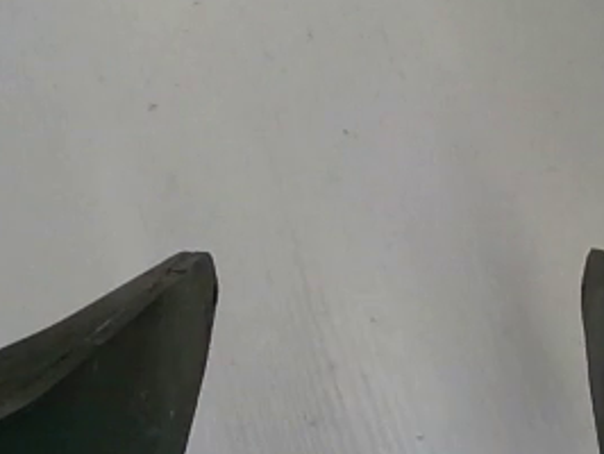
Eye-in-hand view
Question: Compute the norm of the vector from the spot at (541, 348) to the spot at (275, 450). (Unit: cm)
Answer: Just about 9.4 centimetres.

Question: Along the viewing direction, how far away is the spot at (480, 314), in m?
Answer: Its depth is about 0.289 metres.

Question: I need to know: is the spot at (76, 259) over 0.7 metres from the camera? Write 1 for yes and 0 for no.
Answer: 0

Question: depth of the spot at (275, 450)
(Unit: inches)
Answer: Roughly 11.9 inches.

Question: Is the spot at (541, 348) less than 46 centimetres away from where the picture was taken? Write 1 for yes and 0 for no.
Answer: 1

